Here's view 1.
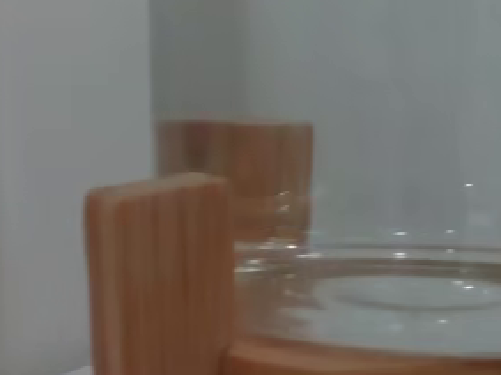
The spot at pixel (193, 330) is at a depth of 24 centimeters.
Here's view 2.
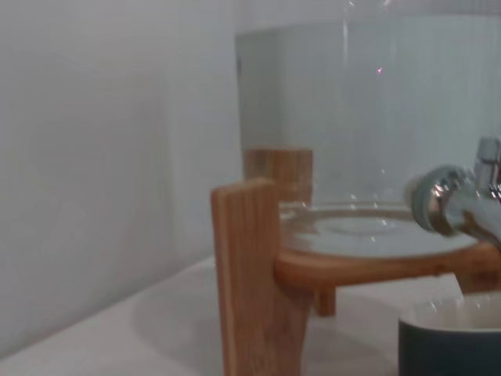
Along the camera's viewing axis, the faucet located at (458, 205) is 21 centimeters out.
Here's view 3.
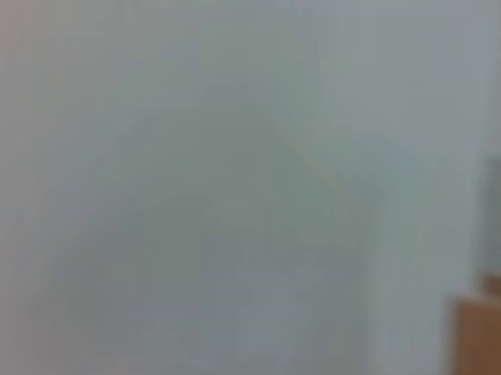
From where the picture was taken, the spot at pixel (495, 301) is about 36 centimeters away.
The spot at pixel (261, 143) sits 52 centimeters from the camera.
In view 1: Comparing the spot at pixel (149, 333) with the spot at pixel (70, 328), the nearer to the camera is the spot at pixel (149, 333).
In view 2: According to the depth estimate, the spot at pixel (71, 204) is 39 centimeters from the camera.
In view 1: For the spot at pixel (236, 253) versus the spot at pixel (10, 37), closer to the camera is the spot at pixel (236, 253).
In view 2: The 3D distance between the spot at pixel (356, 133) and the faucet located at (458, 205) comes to 6 centimeters.
